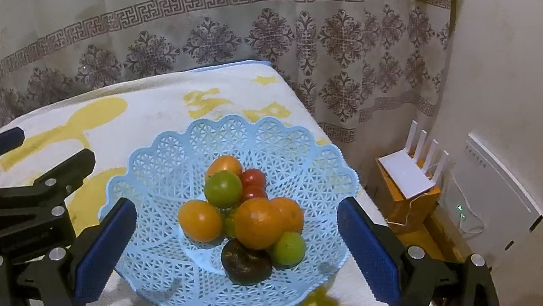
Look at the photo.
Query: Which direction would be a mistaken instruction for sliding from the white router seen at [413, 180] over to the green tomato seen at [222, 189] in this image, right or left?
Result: Right.
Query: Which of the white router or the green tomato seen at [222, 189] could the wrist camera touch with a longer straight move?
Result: The white router.
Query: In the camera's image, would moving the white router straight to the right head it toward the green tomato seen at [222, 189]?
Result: No.
